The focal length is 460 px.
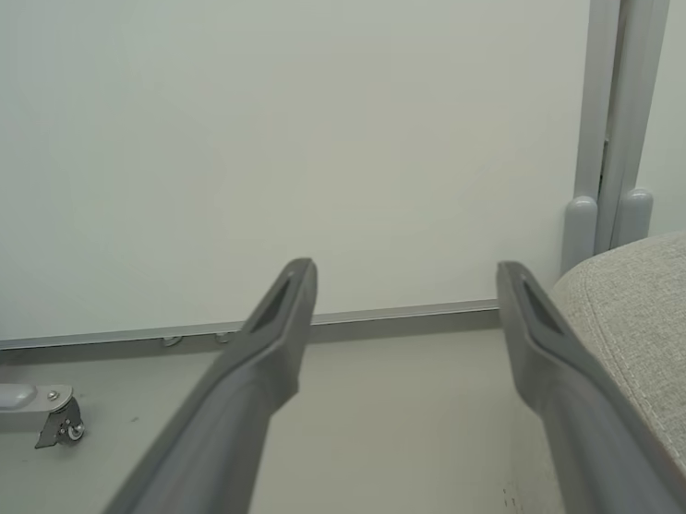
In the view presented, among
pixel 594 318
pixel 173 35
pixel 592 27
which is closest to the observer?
pixel 594 318

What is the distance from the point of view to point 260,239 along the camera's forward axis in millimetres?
630

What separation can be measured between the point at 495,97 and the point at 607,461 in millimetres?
493

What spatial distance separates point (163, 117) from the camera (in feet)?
1.787

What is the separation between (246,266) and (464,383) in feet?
1.146

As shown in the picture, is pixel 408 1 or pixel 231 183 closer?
pixel 408 1

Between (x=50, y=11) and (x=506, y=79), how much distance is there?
19.43 inches

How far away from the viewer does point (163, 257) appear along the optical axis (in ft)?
2.180

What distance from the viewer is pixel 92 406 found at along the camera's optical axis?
0.749m

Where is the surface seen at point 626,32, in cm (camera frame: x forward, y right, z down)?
(43.8, 30.0, -23.8)

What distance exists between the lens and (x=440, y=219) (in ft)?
1.906

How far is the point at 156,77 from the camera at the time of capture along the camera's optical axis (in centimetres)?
51.8

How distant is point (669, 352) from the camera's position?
0.220 meters

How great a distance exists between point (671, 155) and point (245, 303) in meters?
0.606

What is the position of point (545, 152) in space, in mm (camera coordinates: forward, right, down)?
(515, 242, -124)

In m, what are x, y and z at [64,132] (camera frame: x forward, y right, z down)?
(0.569, -0.335, -0.151)

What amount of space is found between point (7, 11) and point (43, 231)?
0.285 metres

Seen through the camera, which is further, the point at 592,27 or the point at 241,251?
the point at 241,251

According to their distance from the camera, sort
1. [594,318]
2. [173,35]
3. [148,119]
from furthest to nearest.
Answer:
[148,119] > [173,35] > [594,318]

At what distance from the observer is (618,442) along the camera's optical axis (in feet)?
0.201

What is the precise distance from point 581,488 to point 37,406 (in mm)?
782

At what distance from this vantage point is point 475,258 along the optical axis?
0.611m
